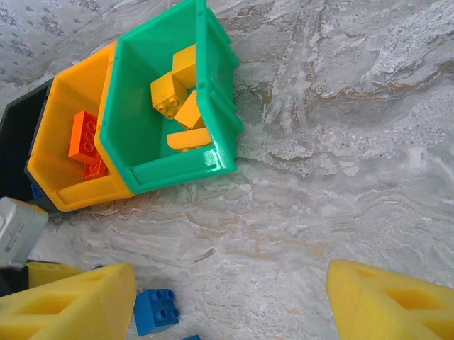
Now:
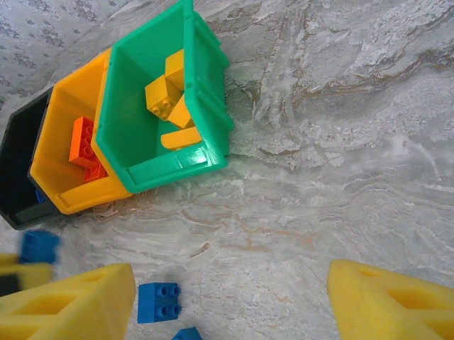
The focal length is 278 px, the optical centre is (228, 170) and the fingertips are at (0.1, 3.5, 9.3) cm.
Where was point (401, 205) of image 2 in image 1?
[417, 220]
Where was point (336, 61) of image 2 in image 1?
[352, 67]
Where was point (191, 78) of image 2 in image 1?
[204, 78]
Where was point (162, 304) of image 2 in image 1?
[160, 307]
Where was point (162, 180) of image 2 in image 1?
[167, 181]
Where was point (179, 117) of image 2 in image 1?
[186, 117]
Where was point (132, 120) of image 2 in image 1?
[137, 117]
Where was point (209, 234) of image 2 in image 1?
[215, 239]
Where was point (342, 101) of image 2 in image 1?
[357, 109]
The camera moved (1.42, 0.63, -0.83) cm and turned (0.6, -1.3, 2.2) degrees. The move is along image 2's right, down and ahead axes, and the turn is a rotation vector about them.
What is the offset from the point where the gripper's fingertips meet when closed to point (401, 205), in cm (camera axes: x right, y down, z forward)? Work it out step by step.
In image 1: (417, 220)
Lens distortion: small
Without the rotation = (417, 220) rotated by (-0.6, 1.3, -2.2) degrees = (429, 216)
Disparity in x = 429 - 401 = 28 px
Pixels from centre = 429 - 228 = 201 px
Depth = (focal length * move right - pixels from centre * move ahead) / disparity = (278 * 1.42 - 201 * (-0.83)) / 28 = (394.76 - (-166.83)) / 28 = 561.59 / 28 = 20.1 cm
Right of the camera ~ 12.7 cm
Down from the camera ~ 2.6 cm
From the fingertips = (right, down, depth) - fingertips = (12.7, 2.6, 20.1) - (0.1, 3.5, 9.3) = (12.6, -0.9, 10.8) cm
Between the fingers? no
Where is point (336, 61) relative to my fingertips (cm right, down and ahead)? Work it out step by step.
In image 1: (352, 67)
Lens distortion: small
Without the rotation = (352, 67) rotated by (-0.6, 1.3, -2.2) degrees = (355, 64)
Disparity in x = 355 - 336 = 19 px
Pixels from centre = 355 - 228 = 127 px
Depth = (focal length * move right - pixels from centre * move ahead) / disparity = (278 * 1.42 - 127 * (-0.83)) / 19 = (394.76 - (-105.41)) / 19 = 500.17 / 19 = 26.3 cm
Right of the camera ~ 10.4 cm
Down from the camera ~ -10.4 cm
From the fingertips = (right, down, depth) - fingertips = (10.4, -10.4, 26.3) - (0.1, 3.5, 9.3) = (10.3, -13.9, 17.0) cm
Between the fingers? no
